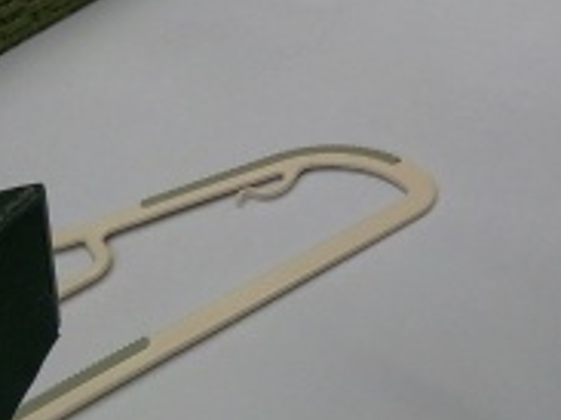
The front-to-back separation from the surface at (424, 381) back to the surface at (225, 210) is 8 centimetres.
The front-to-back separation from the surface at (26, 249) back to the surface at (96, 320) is 18 centimetres.
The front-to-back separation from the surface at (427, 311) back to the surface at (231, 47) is 17 centimetres.
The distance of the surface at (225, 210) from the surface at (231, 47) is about 15 centimetres.
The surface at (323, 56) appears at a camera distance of 38 centimetres.
